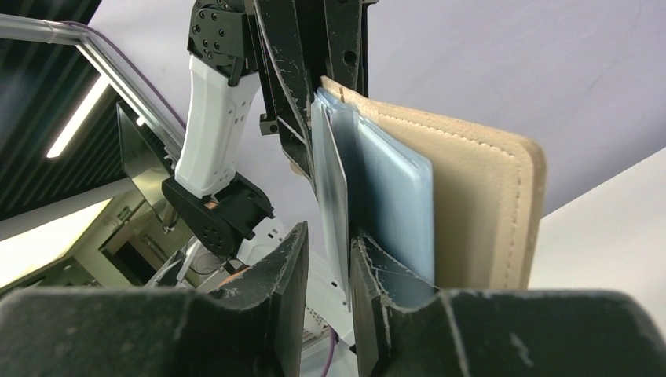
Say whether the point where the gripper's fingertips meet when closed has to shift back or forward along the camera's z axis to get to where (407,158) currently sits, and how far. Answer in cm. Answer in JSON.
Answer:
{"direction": "back", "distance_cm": 5.3}

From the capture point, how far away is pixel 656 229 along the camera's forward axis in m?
0.430

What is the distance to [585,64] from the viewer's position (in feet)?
1.854

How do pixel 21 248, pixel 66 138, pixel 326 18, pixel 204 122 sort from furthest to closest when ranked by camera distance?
pixel 21 248 > pixel 66 138 > pixel 204 122 > pixel 326 18

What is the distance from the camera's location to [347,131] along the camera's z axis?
140mm

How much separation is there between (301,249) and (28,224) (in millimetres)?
4687

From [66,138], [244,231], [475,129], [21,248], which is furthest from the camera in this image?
[21,248]

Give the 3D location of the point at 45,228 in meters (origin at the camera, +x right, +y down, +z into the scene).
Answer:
(-3.285, 0.451, 3.872)

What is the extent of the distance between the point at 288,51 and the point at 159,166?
565 mm

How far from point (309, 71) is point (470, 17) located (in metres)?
0.521

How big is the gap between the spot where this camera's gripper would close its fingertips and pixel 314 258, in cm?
31.0

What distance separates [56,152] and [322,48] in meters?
3.828

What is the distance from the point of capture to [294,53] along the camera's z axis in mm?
187

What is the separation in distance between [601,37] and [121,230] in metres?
5.388

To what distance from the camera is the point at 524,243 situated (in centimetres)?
6.9

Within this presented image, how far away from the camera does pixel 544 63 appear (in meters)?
0.578

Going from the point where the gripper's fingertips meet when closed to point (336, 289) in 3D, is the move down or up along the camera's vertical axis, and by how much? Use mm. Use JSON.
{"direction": "down", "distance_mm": 111}

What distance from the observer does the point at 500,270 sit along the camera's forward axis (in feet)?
0.253

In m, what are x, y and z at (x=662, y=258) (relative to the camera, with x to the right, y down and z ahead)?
(0.386, 0.080, 0.394)

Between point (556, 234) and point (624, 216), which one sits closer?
point (624, 216)

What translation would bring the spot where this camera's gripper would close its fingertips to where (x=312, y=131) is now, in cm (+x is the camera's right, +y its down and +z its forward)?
(-0.9, -4.8, 3.1)

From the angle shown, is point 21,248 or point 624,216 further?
point 21,248

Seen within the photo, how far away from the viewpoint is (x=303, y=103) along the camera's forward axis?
18.5cm

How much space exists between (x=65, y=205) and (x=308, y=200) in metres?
4.361

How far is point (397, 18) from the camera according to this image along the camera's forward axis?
60.8cm

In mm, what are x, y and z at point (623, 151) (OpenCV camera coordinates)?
(515, -66, 592)

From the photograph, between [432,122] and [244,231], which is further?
[244,231]
